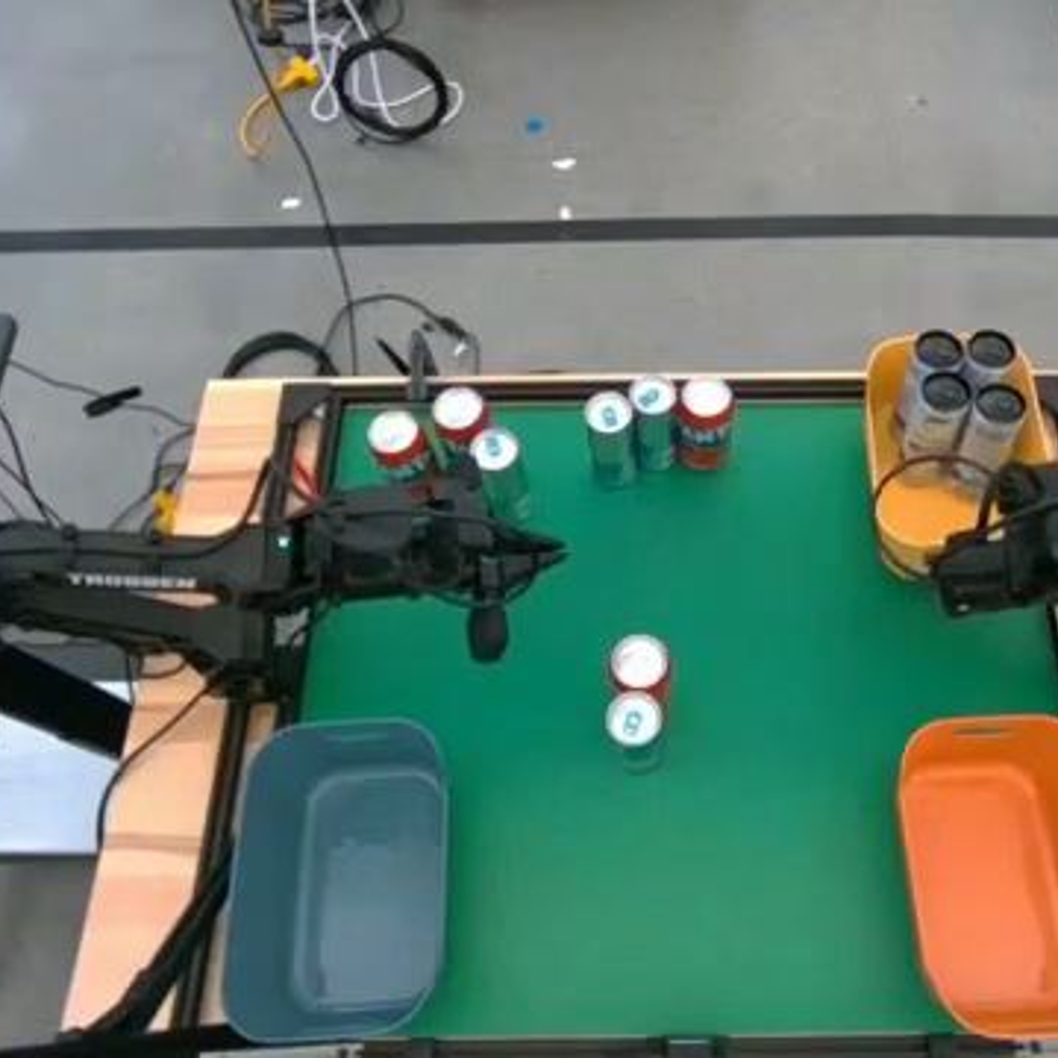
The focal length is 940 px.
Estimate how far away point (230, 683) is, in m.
0.917
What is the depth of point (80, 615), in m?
0.797
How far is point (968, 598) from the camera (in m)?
0.796
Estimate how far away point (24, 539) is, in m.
0.702
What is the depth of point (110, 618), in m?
0.817
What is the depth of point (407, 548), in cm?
81.1
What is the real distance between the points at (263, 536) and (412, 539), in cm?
12.0
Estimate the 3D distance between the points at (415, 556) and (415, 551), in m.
0.006
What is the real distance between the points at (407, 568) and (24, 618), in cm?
31.1
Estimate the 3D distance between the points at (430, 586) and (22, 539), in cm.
30.5
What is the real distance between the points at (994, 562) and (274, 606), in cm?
59.8
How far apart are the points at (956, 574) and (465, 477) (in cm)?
44.2
